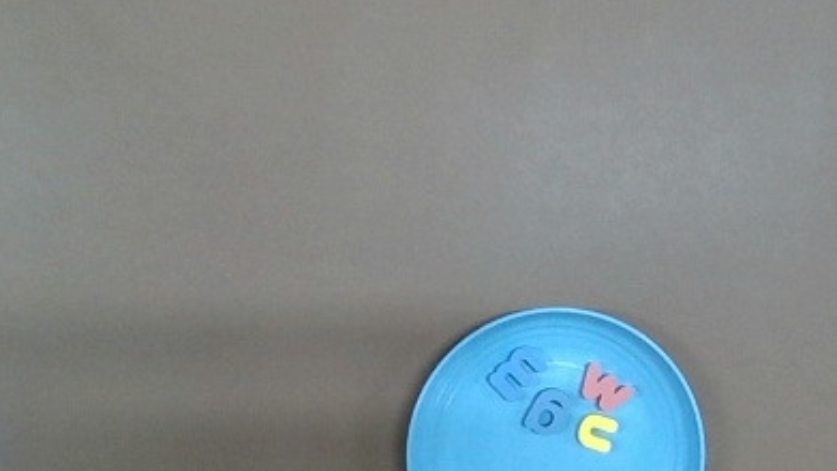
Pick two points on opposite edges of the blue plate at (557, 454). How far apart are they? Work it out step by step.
Real size ≈ 19.7 cm
Opposite edges: (407, 454), (703, 454)
Apparent size = 703 - 407 = 296 px
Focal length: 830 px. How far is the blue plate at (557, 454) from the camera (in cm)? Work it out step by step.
Depth = focal length * real size / apparent size = 830 * 19.7 / 296 = 55.2 cm
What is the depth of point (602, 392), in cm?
56.3
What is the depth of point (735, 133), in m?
0.56
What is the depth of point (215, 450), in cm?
56.7
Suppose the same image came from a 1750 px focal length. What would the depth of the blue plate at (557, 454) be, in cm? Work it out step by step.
Depth = focal length * real size / apparent size = 1750 * 19.7 / 296 = 116.5 cm
